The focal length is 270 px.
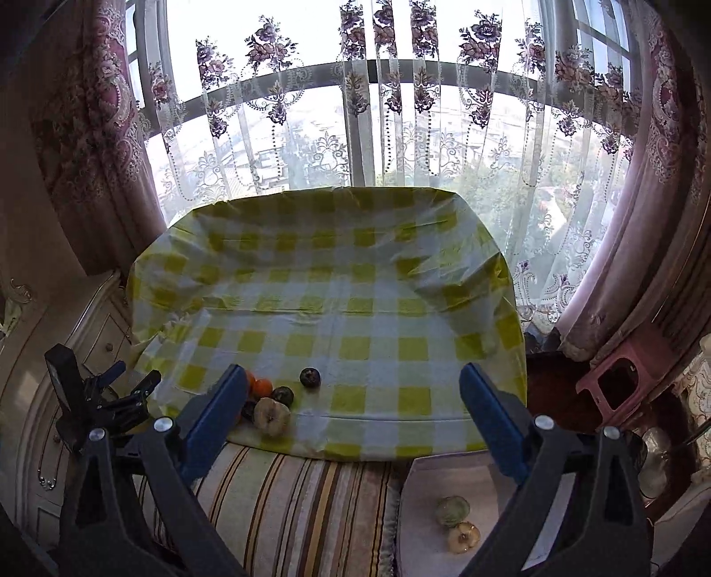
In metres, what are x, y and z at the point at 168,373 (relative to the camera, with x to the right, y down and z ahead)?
(-0.410, 0.181, 0.485)

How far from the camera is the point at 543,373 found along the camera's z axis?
109.4 cm

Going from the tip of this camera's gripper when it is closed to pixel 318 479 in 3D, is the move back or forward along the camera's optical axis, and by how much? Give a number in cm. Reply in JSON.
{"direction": "forward", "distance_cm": 21.7}

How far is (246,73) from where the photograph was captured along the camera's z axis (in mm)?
536

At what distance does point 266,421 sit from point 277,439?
37 mm

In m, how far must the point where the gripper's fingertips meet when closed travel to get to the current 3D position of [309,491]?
0.33

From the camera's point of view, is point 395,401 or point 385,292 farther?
point 385,292

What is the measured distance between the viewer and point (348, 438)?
1.312 ft

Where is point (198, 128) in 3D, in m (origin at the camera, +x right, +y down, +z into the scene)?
(-0.484, -0.508, 0.638)

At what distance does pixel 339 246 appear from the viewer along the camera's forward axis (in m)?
0.74

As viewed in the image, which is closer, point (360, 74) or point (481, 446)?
point (481, 446)

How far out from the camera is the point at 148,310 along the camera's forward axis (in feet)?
1.89

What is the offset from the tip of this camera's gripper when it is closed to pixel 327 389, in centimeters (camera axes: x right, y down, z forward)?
(-5.0, 13.9, 34.1)

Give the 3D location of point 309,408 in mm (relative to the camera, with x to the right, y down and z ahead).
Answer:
(-78, 203, 444)

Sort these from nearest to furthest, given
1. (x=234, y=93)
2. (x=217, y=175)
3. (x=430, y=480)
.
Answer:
1. (x=430, y=480)
2. (x=234, y=93)
3. (x=217, y=175)

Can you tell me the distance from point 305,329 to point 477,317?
35.5 cm

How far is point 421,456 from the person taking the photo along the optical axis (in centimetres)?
36.6

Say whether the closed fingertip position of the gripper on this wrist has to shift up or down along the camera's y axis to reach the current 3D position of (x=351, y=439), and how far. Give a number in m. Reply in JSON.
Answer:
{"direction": "down", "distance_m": 0.202}

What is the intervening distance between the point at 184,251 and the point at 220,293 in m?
0.18

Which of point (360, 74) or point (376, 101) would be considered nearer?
point (360, 74)

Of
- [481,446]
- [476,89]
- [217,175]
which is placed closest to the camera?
[481,446]

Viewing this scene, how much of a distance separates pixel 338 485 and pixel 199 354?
16.28 inches

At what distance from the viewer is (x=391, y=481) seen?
14.68 inches

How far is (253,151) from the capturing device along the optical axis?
69.1 cm

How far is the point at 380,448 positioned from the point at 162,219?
2.814 feet

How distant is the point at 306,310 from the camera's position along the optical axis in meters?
0.62

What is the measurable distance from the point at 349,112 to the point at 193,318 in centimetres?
69.0
